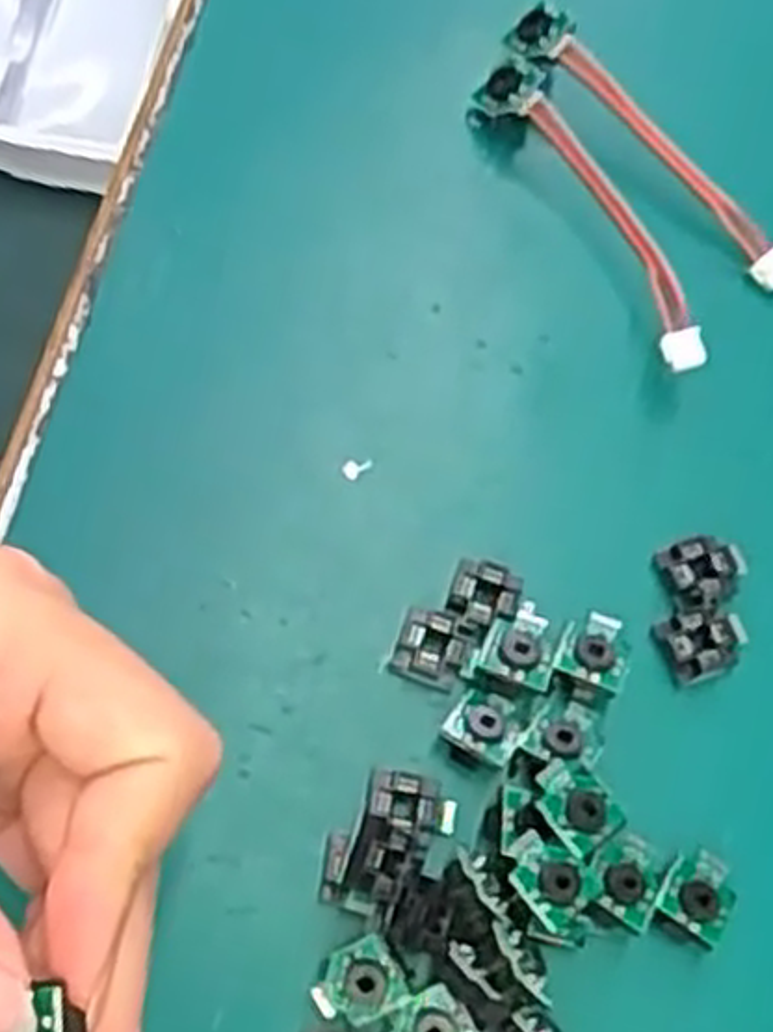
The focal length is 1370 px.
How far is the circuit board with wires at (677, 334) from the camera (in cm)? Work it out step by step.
Opposite edges: (486, 75), (707, 354)
Actual size ≈ 8.2 cm
Apparent size = √((707 − 486)² + (354 − 75)²) = 356 px
Depth = focal length × actual size / apparent size = 1370 × 8.2 / 356 = 31.6 cm
